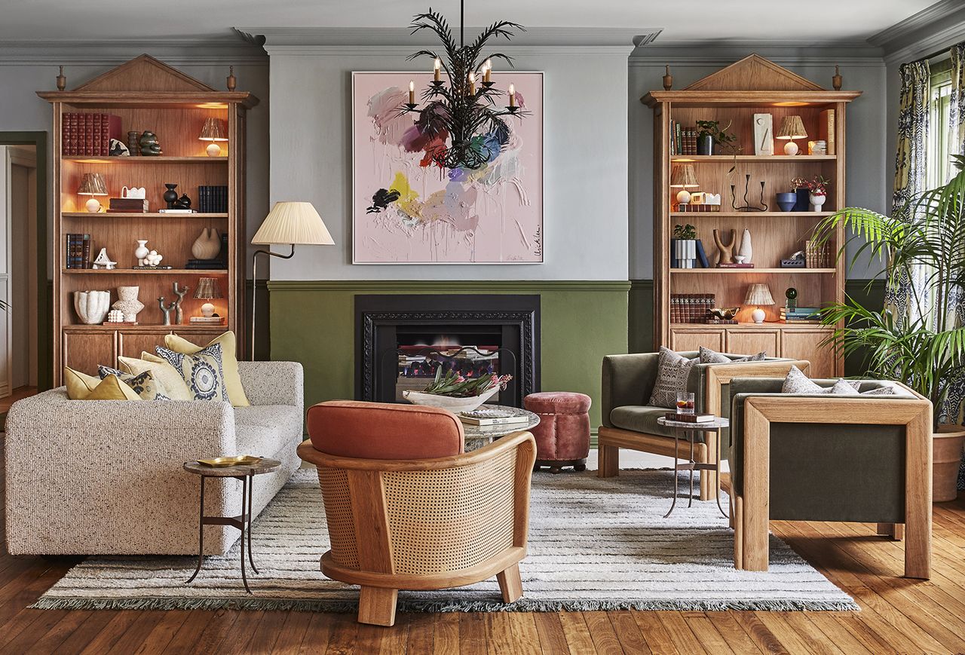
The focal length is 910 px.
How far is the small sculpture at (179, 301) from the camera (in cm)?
684.6
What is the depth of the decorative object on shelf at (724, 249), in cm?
689.1
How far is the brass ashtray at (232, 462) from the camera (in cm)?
360.2
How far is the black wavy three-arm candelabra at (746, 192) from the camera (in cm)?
695.3
